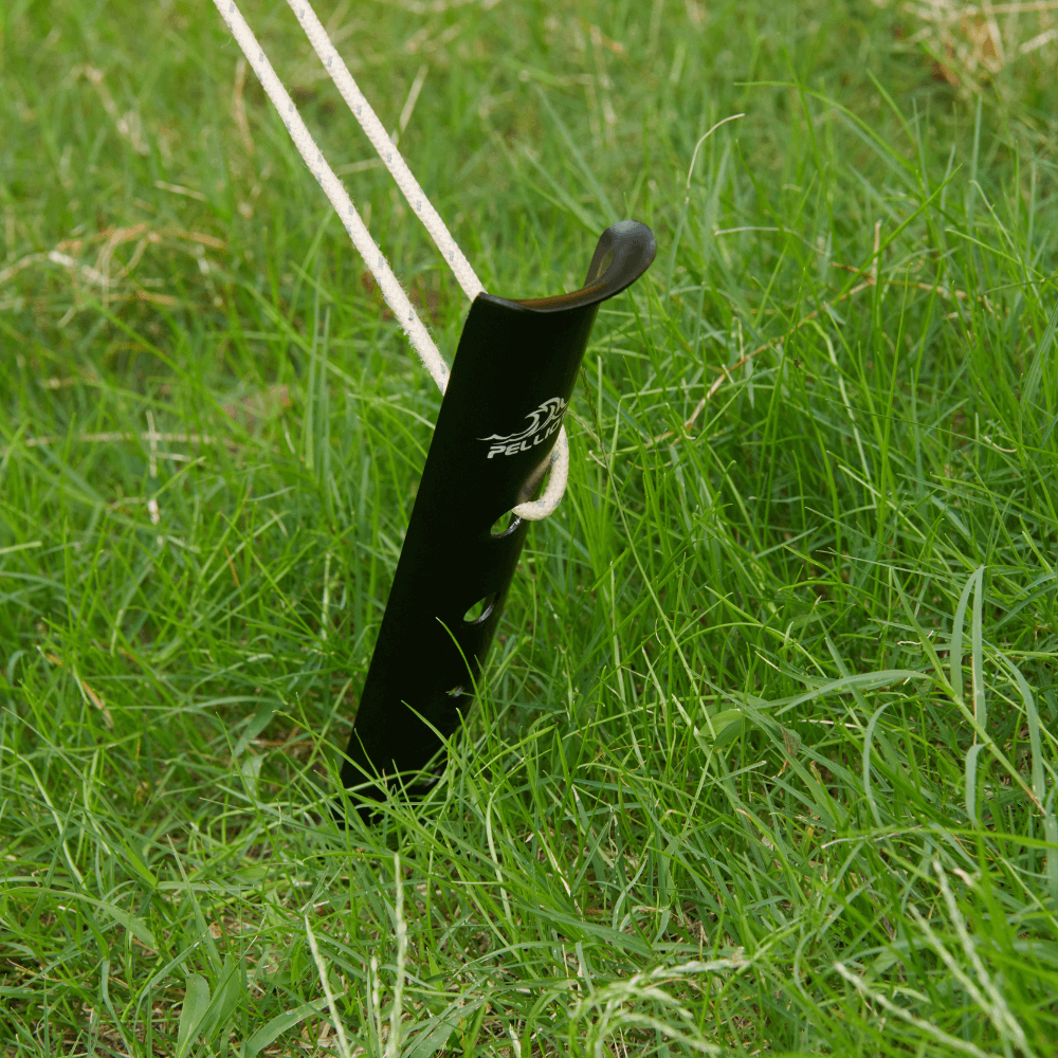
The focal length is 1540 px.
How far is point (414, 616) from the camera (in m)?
0.64
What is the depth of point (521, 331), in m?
0.54
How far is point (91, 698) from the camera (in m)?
0.76
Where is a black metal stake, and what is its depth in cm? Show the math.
Pixel: (469, 508)
Edge pixels: (367, 791), (613, 224)
Span in pixels = √((613 - 367)² + (791 - 224)²) = 618 px
True span ≈ 24.0 cm
Distance from the camera = focal length · true span / span in pixels = 1540 · 24.0 / 618 = 59.8 cm
